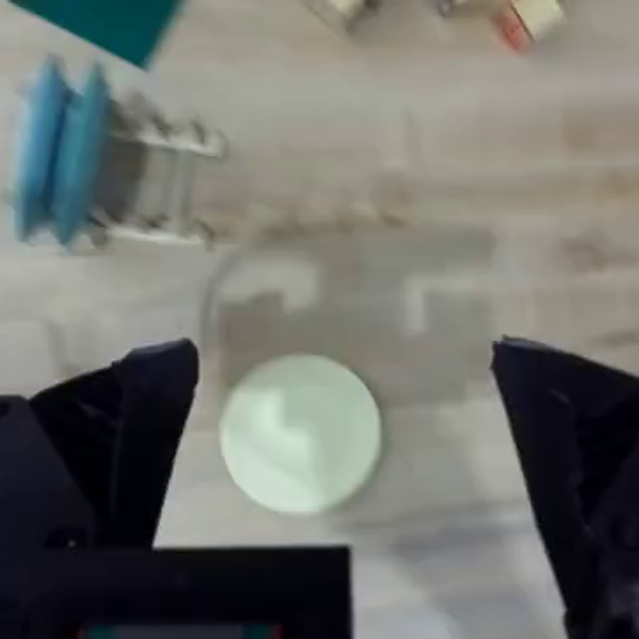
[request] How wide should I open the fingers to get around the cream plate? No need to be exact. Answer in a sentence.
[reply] The physical width of the cream plate comes out to 0.12 m.
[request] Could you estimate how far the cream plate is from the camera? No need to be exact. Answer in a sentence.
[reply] The z-distance from the camera to the cream plate is 0.47 m.
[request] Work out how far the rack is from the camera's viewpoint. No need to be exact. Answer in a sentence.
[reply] In camera coordinates, the rack has a depth of 0.46 m.
